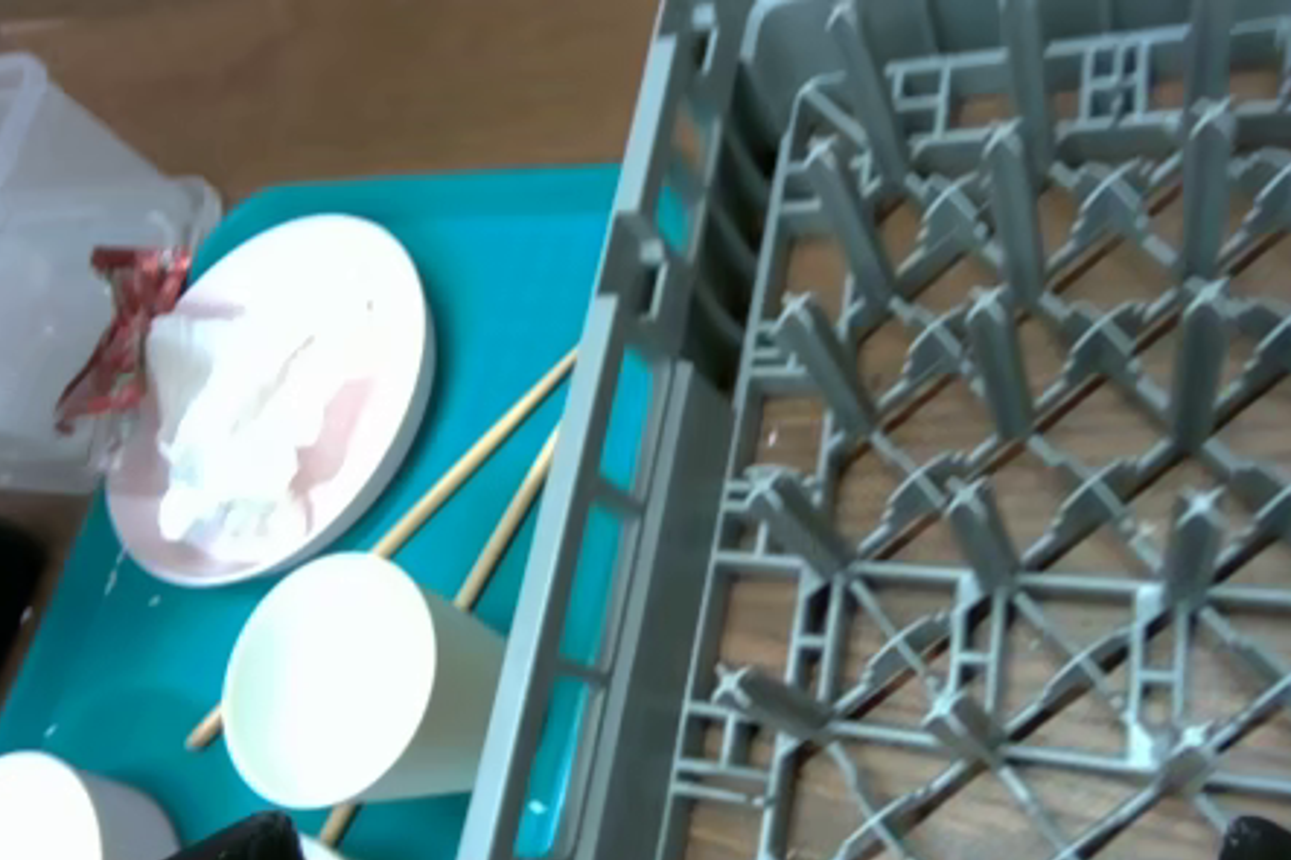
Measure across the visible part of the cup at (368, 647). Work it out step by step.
Real size ≈ 7.3 cm
Endpoints: (332, 806), (388, 561)
Apparent size = √((388 − 332)² + (806 − 561)²) = 251 px
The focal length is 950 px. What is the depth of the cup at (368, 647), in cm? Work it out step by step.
Distance = focal length × real size / apparent size = 950 × 7.3 / 251 = 27.6 cm
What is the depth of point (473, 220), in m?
0.452
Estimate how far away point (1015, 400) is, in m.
0.282
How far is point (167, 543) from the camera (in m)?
0.431
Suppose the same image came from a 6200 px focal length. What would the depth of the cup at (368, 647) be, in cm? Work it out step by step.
Distance = focal length × real size / apparent size = 6200 × 7.3 / 251 = 180.3 cm
